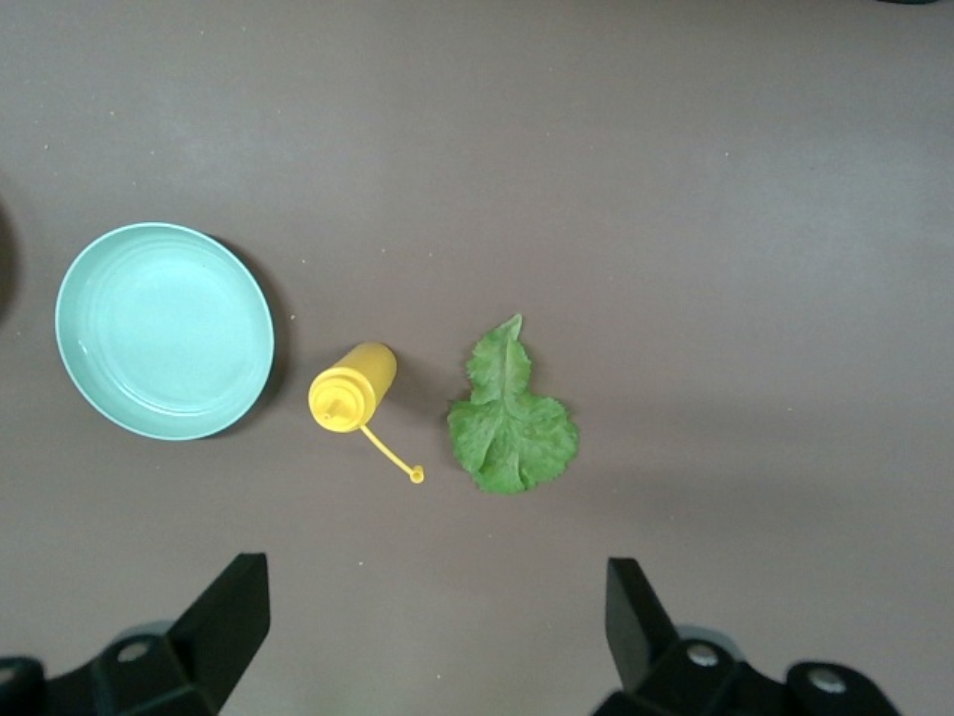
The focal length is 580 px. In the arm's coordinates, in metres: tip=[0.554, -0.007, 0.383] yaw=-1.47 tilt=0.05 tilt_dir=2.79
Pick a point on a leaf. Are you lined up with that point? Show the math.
Leaf: pixel (515, 439)
Where the gripper would land: (473, 361)
Error right in the picture ≈ 0.039 m
Error up in the picture ≈ -0.074 m
Picture right, in the arm's axes = (cos(yaw), sin(yaw)) = (cos(-1.47), sin(-1.47)) = (0.101, -0.995)
Picture up, in the arm's axes = (-sin(yaw), cos(yaw)) = (0.995, 0.101)
Move = error right · picture right + error up · picture up = 0.039 · (0.101, -0.995) + (-0.074) · (0.995, 0.101) = (-0.070, -0.046) m
New position = tip + move = (0.554, -0.007) + (-0.070, -0.046) = (0.484, -0.053) m
Length of the move = √((-0.070)² + (-0.046)²) = 0.084 m
Lined up (within 0.02 m)? 0.084 ≥ 0.02, so no
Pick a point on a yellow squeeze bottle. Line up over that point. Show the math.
Yellow squeeze bottle: pixel (346, 394)
Where the gripper would land: (473, 361)
Error right in the picture ≈ -0.083 m
Error up in the picture ≈ 0.000 m
Picture right, in the arm's axes = (cos(yaw), sin(yaw)) = (cos(-1.47), sin(-1.47)) = (0.101, -0.995)
Picture up, in the arm's axes = (-sin(yaw), cos(yaw)) = (0.995, 0.101)
Move = error right · picture right + error up · picture up = -0.083 · (0.101, -0.995) + 0.000 · (0.995, 0.101) = (-0.008, 0.083) m
New position = tip + move = (0.554, -0.007) + (-0.008, 0.083) = (0.546, 0.076) m
Length of the move = √((-0.008)² + 0.083²) = 0.083 m
Lined up to begin with (within 0.02 m)? 0.083 ≥ 0.02, so no
